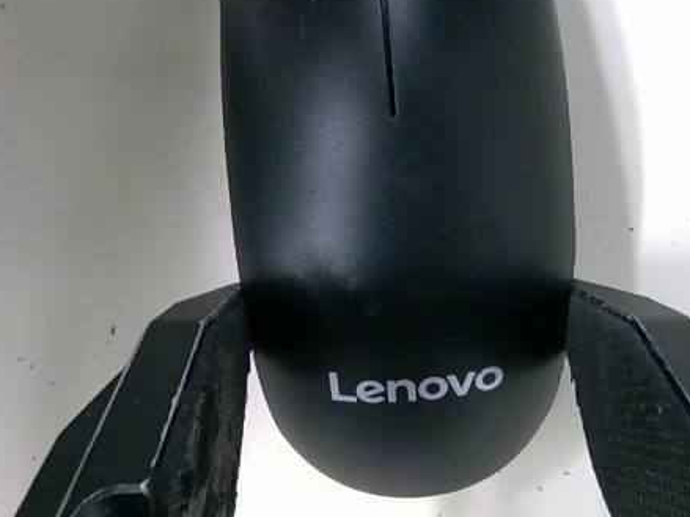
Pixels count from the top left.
Seen from the camera, of pixel (525, 84) and pixel (65, 453) the further one is pixel (525, 84).
In this photo, of pixel (528, 258) and pixel (660, 509), the more distant one is pixel (528, 258).
Pixel (456, 473) sits 0.096 m from the camera.
The estimated depth of pixel (382, 24) from the camera is 0.096 m.
From the look of it, pixel (539, 362) is 0.096 m from the camera.
The 3D distance between pixel (65, 453) and pixel (528, 258) comes to 0.069 m.
